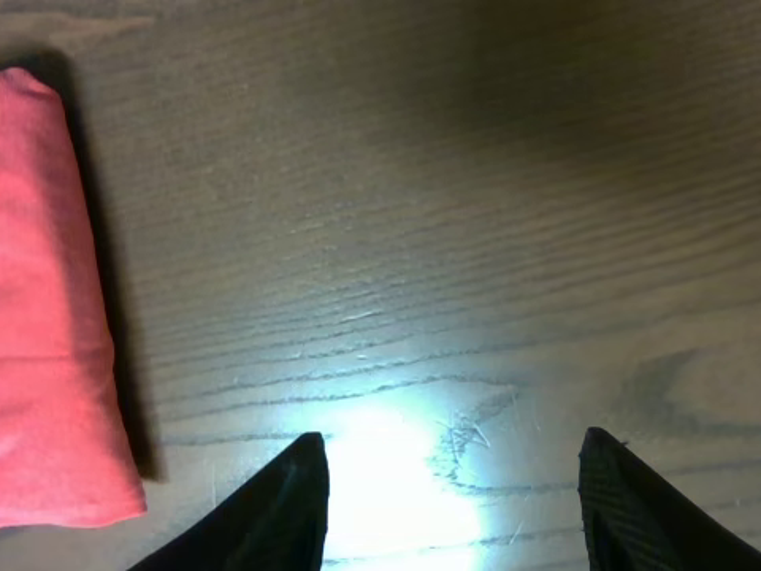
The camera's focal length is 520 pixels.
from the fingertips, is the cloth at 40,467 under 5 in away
No
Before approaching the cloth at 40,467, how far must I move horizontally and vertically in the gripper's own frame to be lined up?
6.5 in left, 3.1 in down
